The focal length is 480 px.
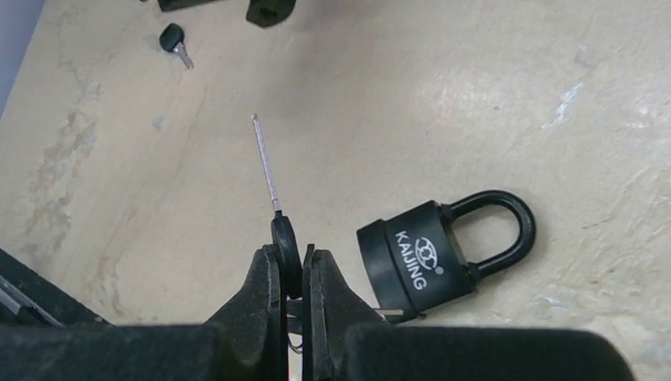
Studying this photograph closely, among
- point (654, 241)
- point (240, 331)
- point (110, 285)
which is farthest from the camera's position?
point (110, 285)

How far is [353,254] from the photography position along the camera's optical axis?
305 mm

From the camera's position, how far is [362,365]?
3.4 cm

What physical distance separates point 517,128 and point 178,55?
315 mm

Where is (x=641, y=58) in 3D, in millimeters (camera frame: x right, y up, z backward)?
(153, 66, -248)

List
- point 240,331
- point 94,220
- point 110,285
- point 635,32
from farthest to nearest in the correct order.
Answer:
1. point 94,220
2. point 110,285
3. point 635,32
4. point 240,331

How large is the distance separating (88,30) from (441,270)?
50.9 cm

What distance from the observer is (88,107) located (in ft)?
1.66

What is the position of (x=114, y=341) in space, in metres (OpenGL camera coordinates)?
(-0.016, -0.011, -0.034)

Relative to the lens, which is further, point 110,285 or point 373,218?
point 110,285

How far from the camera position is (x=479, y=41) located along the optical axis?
0.29 m

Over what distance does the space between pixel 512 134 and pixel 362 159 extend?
0.09 metres

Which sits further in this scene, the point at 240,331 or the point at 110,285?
the point at 110,285

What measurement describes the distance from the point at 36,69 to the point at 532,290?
2.063ft

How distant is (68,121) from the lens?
519 mm

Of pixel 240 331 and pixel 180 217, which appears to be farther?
pixel 180 217

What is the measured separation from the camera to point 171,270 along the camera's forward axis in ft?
1.26

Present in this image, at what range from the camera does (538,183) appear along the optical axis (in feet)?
0.85

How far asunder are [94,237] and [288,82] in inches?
9.66

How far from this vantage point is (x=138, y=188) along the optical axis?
1.402 ft

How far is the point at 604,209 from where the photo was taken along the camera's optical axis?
24.2cm

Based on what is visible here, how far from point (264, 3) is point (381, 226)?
0.15m

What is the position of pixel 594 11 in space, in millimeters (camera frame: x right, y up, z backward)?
(140, 97, -264)
